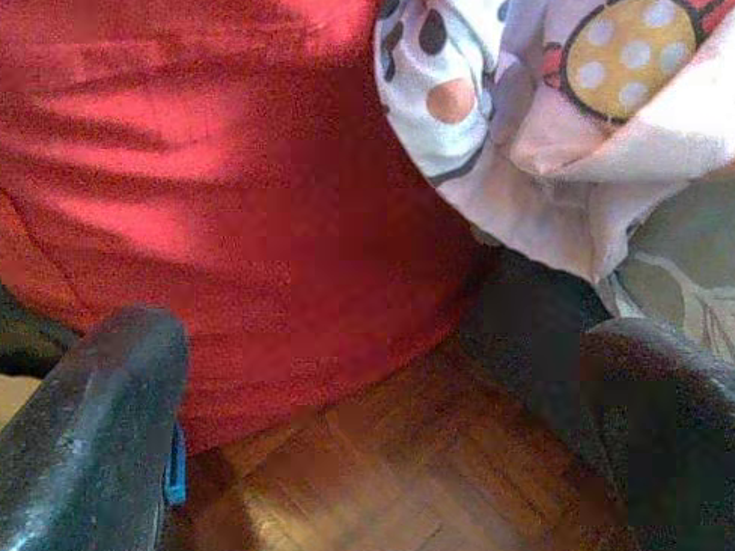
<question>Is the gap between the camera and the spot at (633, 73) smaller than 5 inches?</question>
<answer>No</answer>
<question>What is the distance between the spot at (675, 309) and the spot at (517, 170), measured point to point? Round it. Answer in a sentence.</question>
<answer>The vector from the spot at (675, 309) to the spot at (517, 170) has a length of 6 inches.</answer>
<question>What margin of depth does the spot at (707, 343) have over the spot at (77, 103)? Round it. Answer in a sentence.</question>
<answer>The spot at (707, 343) sits deeper in the scene than the spot at (77, 103), by 6 inches.</answer>
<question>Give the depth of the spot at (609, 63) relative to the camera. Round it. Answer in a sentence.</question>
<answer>The spot at (609, 63) has a depth from the camera of 12 inches.</answer>
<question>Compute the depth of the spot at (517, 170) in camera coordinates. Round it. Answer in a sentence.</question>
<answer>The depth of the spot at (517, 170) is 14 inches.</answer>
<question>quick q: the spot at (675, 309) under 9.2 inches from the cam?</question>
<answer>No</answer>
